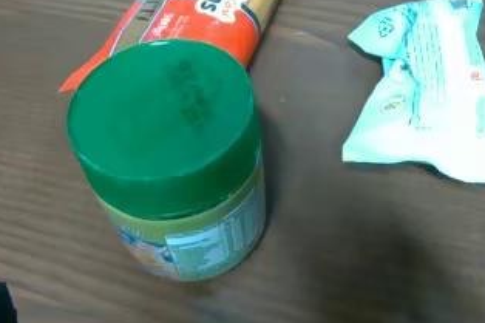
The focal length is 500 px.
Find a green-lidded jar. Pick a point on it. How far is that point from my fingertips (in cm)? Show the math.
Where the fingertips would meet: at (251, 311), depth ≈ 9.5 cm
Green-lidded jar: at (162, 112), depth ≈ 17.1 cm
Forward = object depth - fingertip depth = 17.1 - 9.5 = 7.6 cm
Right of the fingertips ≈ -3.1 cm
Down from the fingertips ≈ -4.1 cm
Total distance = sqrt(forward^2 + right^2 + down^2) = sqrt(7.6^2 + (-3.1)^2 + (-4.1)^2) = 9.2 cm
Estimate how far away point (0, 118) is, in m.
0.285
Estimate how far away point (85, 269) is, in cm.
22.4
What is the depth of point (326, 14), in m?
0.327
